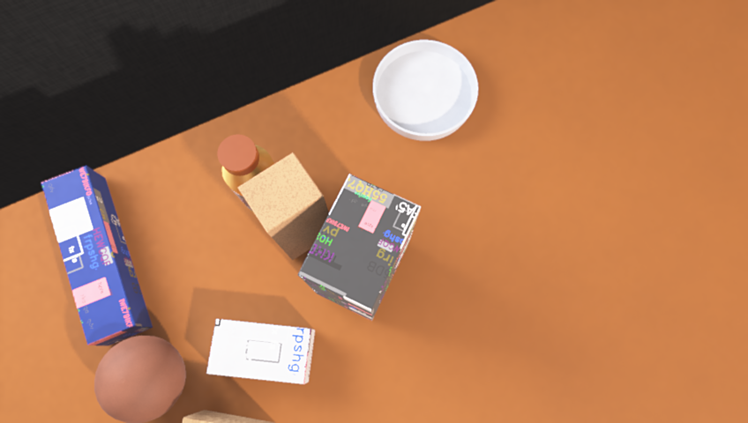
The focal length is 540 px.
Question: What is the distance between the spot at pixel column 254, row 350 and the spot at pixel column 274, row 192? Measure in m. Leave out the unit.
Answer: 0.15

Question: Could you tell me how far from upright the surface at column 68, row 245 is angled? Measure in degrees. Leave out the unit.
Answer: 90

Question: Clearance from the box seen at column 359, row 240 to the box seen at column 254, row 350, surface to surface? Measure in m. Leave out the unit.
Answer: 0.03

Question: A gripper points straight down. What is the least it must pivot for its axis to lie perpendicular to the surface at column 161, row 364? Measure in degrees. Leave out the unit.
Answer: 51

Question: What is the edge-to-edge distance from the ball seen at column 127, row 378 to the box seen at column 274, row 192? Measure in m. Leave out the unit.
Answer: 0.13

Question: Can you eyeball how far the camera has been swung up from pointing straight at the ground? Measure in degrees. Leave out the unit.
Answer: 14

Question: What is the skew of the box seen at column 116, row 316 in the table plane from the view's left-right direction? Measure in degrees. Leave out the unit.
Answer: 67

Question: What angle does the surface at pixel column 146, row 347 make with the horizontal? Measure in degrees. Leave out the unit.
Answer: 52

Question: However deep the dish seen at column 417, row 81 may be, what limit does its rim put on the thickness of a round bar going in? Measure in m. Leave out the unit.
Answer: 0.10

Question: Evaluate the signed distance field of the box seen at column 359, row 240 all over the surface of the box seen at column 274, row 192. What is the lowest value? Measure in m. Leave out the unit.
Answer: 0.01

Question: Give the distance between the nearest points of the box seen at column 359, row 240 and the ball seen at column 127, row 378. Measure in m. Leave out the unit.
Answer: 0.13

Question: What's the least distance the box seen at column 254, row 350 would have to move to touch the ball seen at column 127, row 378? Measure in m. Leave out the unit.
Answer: 0.02

